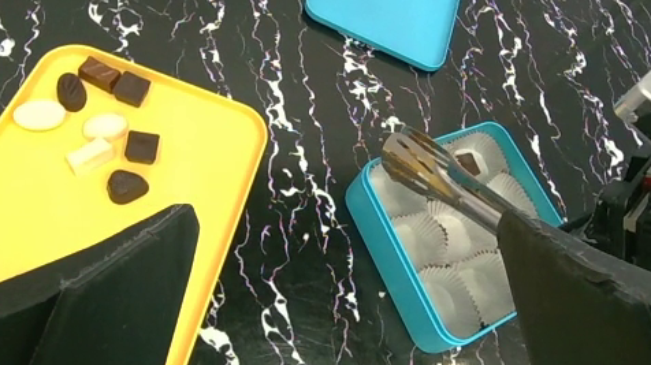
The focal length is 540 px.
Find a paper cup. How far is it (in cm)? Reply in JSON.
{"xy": [452, 300], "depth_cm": 50.5}
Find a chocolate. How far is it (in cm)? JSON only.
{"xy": [96, 71], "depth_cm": 49.5}
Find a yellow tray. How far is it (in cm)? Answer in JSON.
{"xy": [17, 211], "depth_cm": 43.2}
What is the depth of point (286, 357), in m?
0.453
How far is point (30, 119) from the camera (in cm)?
45.6
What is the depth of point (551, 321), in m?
0.116
